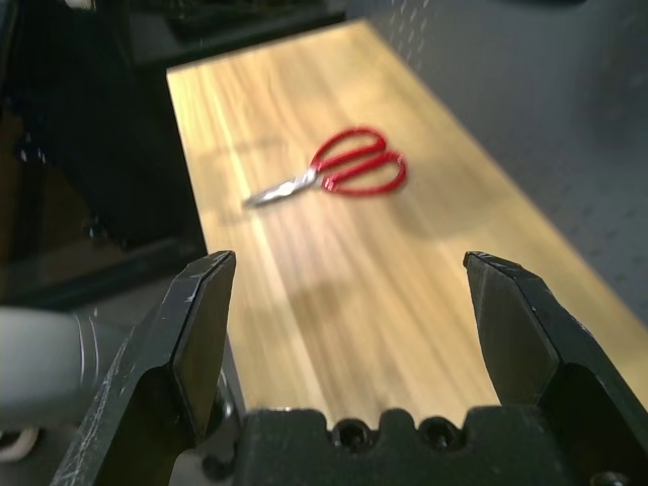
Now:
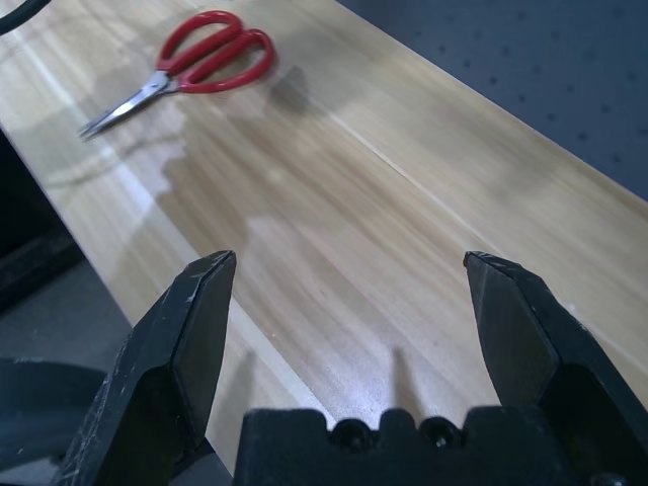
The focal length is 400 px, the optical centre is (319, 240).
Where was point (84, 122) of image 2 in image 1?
[247, 197]
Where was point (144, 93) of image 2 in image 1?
[295, 184]
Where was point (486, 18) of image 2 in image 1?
[599, 204]
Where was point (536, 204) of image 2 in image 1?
hidden
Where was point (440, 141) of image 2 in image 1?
hidden
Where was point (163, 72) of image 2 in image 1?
[314, 170]
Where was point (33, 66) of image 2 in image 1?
[224, 142]
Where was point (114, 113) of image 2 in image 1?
[270, 195]
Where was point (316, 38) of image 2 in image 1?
[445, 169]
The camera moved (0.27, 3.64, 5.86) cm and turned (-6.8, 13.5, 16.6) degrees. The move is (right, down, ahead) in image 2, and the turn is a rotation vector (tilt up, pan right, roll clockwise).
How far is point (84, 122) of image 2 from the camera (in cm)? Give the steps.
Same point in image 1: (247, 197)
Lens distortion: small
With the camera's turn undone = (247, 197) rotated by (6.8, -13.5, -16.6) degrees = (125, 183)
Disparity in y = 183 − 122 = 61 px
Pixels from centre = 183 − 240 = -57 px
Depth = (focal length × move down − pixels from centre × move ahead) ÷ disparity = (400 × 3.64 − (-57) × 5.86) ÷ 61 = (1456 − (-334.02)) ÷ 61 = 1790.02 ÷ 61 = 29.3 cm
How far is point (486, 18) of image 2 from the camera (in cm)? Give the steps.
Same point in image 1: (599, 204)
Lens distortion: small
With the camera's turn undone = (599, 204) rotated by (6.8, -13.5, -16.6) degrees = (457, 104)
Disparity in y = 104 − 18 = 86 px
Pixels from centre = 104 − 240 = -136 px
Depth = (focal length × move down − pixels from centre × move ahead) ÷ disparity = (400 × 3.64 − (-136) × 5.86) ÷ 86 = (1456 − (-796.96)) ÷ 86 = 2252.96 ÷ 86 = 26.2 cm
